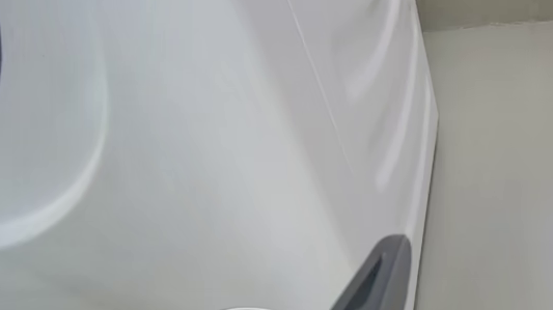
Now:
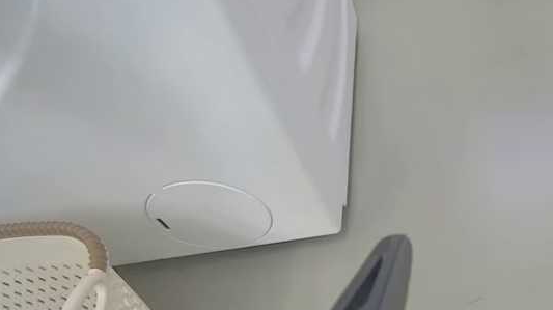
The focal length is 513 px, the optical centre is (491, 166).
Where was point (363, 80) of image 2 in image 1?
[439, 183]
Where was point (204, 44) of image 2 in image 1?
[281, 174]
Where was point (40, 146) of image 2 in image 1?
[101, 261]
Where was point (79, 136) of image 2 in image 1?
[141, 254]
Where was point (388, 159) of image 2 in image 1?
[460, 276]
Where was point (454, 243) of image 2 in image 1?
out of view
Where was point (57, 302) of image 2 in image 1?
out of view
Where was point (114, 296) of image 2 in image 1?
out of view
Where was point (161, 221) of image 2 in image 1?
out of view
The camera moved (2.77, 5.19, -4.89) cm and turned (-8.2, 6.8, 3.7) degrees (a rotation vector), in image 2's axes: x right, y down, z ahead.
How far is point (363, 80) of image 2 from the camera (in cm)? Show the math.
In image 1: (439, 183)
Lens distortion: small
Corrected for the turn = (439, 183) rotated by (8.2, -6.8, -3.7) degrees = (375, 114)
Shift in y = 114 - 80 = 34 px
Pixels from centre = 114 - 166 = -52 px
Depth = (focal length × move down - pixels from centre × move ahead) / shift = (513 × 5.19 - (-52) × (-4.89)) / 34 = (2662.47 - 254.28) / 34 = 2408.19 / 34 = 70.8 cm
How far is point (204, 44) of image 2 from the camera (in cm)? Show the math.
In image 1: (281, 174)
Lens distortion: small
Corrected for the turn = (281, 174) rotated by (8.2, -6.8, -3.7) degrees = (203, 115)
Shift in y = 115 - 44 = 71 px
Pixels from centre = 115 - 166 = -51 px
Depth = (focal length × move down - pixels from centre × move ahead) / shift = (513 × 5.19 - (-51) × (-4.89)) / 71 = (2662.47 - 249.39) / 71 = 2413.08 / 71 = 34.0 cm
